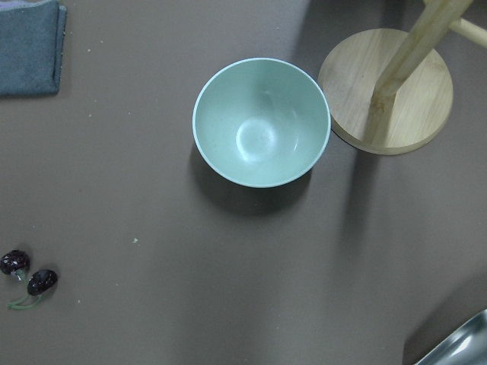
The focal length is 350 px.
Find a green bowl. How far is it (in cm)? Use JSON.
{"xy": [261, 114], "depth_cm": 38.9}
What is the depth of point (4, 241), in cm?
38.2
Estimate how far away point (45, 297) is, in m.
0.367
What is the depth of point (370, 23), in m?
0.420
